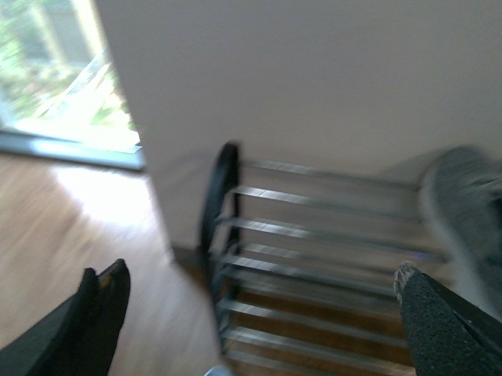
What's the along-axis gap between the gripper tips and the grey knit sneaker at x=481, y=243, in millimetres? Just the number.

195

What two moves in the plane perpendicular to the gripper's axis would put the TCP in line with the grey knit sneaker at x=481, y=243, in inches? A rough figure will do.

right 9, down 6

